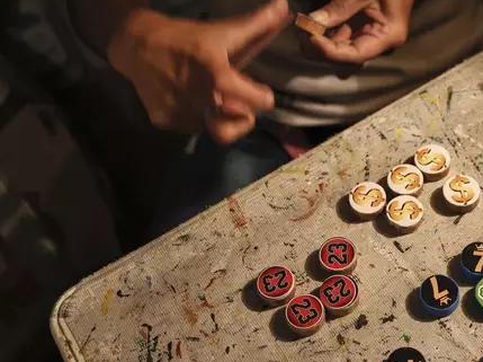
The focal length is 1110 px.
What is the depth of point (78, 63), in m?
1.01
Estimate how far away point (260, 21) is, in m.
1.02
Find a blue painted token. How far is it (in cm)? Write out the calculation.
Position in the image: (439, 296)
Opposite edges: (430, 276), (447, 315)
Size in pixels = sqrt((447 - 430)^2 + (315 - 276)^2) = 43 px
Real size ≈ 3.5 cm
Depth = focal length * real size / size in pixels = 1110 * 3.5 / 43 = 90.3 cm
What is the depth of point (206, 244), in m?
0.99
